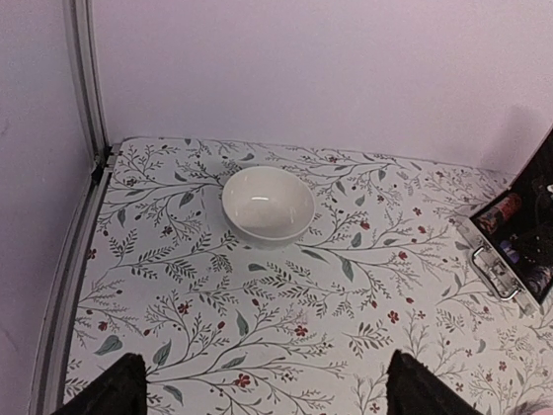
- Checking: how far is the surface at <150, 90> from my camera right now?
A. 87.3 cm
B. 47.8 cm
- B
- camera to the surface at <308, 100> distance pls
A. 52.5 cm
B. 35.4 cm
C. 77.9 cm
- A
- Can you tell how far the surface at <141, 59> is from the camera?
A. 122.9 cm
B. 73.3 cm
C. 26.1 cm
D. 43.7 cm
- D
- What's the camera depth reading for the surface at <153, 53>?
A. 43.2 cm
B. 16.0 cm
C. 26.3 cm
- A
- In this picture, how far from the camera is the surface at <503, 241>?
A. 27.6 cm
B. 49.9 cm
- B
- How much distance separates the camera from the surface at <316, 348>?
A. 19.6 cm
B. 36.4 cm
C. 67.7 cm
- B
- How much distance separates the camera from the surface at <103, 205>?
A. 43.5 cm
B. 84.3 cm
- A
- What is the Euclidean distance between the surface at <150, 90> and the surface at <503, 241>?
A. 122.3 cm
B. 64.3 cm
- B
